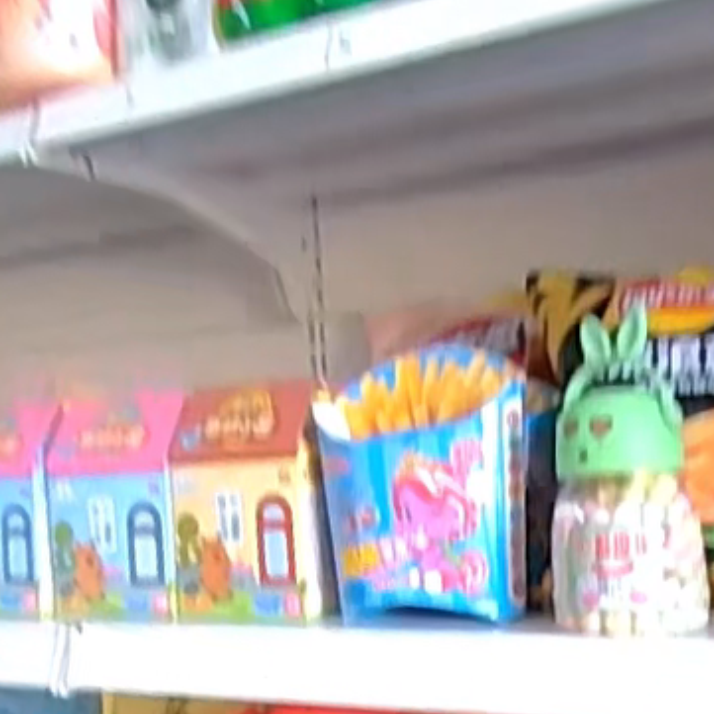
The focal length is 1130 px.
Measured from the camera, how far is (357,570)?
0.569 metres

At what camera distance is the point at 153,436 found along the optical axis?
0.662 m

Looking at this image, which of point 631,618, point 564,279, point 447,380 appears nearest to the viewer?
point 631,618

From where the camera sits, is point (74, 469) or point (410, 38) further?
point (74, 469)

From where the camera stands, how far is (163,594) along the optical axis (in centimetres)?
64.1

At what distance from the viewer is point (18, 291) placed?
3.360ft

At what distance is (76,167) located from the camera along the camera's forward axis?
0.671 m

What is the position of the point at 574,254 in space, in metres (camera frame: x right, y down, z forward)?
(0.179, -0.084, 0.947)

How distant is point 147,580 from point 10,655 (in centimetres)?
9.0

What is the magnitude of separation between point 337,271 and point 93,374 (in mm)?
276

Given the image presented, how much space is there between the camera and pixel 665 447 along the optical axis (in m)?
0.508

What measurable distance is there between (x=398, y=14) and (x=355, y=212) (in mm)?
371

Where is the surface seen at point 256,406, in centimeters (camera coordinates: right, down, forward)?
(-5.7, 2.8, 63.1)

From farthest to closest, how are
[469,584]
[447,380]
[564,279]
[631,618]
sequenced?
1. [564,279]
2. [447,380]
3. [469,584]
4. [631,618]

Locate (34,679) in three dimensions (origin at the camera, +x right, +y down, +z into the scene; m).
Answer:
(-0.180, 0.180, 0.613)

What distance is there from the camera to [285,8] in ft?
1.899

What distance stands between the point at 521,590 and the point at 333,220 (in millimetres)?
436

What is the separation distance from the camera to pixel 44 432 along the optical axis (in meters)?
0.699

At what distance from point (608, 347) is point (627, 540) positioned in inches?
3.86

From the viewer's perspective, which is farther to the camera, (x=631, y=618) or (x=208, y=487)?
(x=208, y=487)

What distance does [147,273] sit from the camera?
0.979 m

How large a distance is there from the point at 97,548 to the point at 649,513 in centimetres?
33.3
